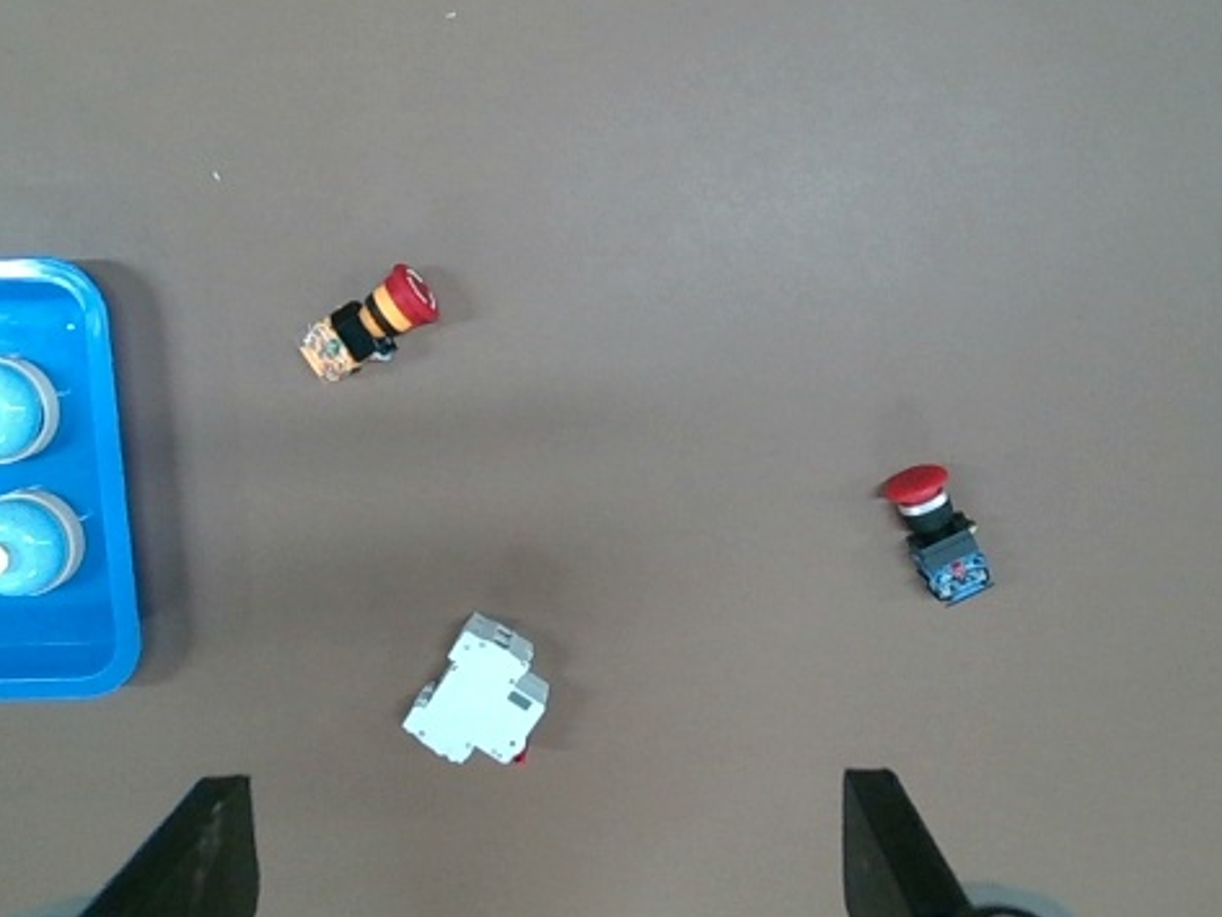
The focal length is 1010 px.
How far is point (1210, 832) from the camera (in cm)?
63.2
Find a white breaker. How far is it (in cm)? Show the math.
Location: (477, 695)
Edges: (448, 759), (527, 637)
Apparent span = sqrt((527 - 448)^2 + (759 - 637)^2) = 145 px
Real span ≈ 8.5 cm
Distance = focal length * real span / apparent span = 1010 * 8.5 / 145 = 59.2 cm
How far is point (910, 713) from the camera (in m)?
0.626
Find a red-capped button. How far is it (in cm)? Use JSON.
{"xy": [930, 527], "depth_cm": 58.1}
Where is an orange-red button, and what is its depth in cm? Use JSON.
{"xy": [374, 317], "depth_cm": 57.2}
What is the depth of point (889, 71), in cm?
57.2
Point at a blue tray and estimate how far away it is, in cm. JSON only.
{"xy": [94, 669], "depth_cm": 60.6}
